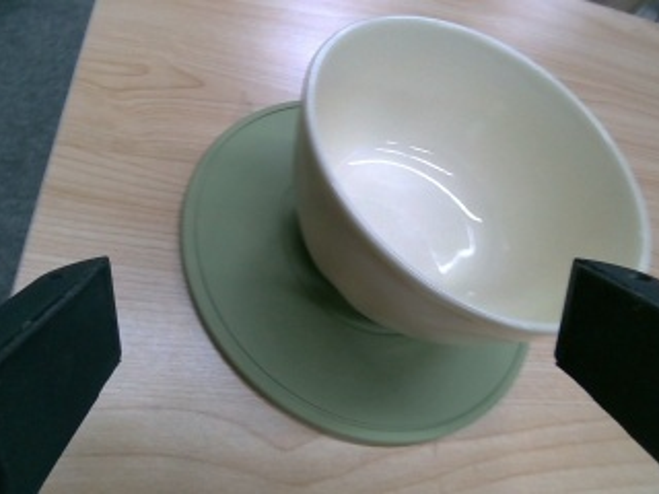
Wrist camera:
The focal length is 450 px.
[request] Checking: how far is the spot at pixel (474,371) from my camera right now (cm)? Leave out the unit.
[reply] 18.0
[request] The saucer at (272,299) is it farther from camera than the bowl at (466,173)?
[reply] No
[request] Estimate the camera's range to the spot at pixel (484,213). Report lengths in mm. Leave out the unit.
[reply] 192
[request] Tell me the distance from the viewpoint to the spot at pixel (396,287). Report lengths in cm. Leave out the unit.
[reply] 12.0
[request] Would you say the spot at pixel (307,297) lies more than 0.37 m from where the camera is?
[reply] No
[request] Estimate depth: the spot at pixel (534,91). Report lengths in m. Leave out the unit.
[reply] 0.179
